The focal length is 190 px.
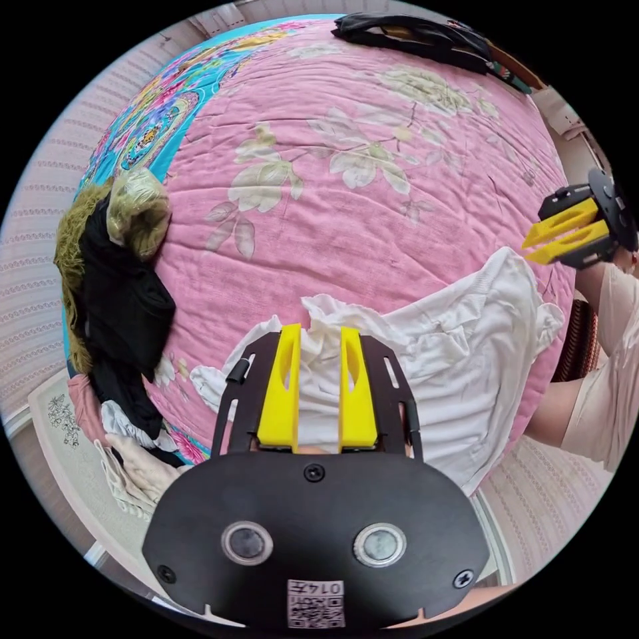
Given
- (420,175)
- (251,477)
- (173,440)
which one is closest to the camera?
(251,477)

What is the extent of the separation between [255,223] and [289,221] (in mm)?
44

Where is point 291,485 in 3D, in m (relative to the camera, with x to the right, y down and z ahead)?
(-0.009, 0.047, 0.042)

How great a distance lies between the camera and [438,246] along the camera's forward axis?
0.181 meters

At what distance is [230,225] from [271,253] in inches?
2.93

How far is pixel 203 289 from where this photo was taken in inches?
8.89

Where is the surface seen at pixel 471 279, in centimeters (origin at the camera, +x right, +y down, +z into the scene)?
(18.0, -5.6, 17.8)

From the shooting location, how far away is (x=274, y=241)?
20.2cm

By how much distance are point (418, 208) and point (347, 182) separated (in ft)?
0.293

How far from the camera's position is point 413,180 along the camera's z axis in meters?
0.175

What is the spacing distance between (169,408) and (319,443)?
0.321 m

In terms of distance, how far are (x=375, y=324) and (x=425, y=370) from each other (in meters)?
0.088

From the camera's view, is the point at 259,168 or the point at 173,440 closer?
the point at 259,168

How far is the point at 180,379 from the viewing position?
0.265 m

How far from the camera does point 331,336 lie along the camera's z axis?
21.3 cm

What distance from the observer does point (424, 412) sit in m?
0.217

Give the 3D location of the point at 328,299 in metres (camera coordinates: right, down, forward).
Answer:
(0.008, -0.028, 0.204)

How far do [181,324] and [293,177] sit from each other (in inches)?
10.32

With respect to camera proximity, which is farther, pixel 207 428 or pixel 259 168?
pixel 207 428

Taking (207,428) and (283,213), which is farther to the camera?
(207,428)

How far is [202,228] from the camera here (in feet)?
0.695

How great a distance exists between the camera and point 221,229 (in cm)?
20.8

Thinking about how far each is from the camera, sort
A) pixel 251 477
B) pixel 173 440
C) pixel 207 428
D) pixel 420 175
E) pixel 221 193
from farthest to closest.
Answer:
pixel 173 440
pixel 207 428
pixel 221 193
pixel 420 175
pixel 251 477
